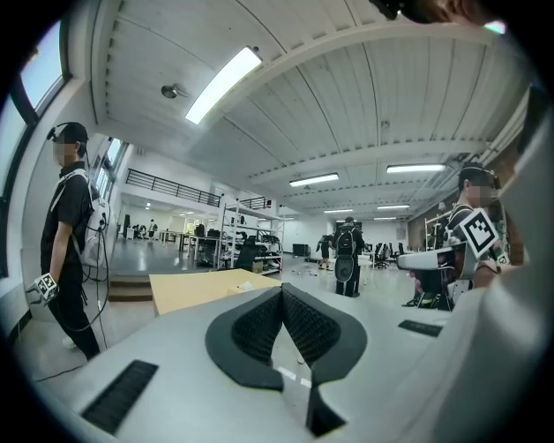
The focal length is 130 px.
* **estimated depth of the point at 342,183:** 363.1 cm.
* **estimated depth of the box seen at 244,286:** 75.5 cm.
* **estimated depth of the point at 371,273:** 441.3 cm.
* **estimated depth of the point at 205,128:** 163.5 cm.
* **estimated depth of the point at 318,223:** 580.0 cm.
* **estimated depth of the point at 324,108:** 140.2 cm.
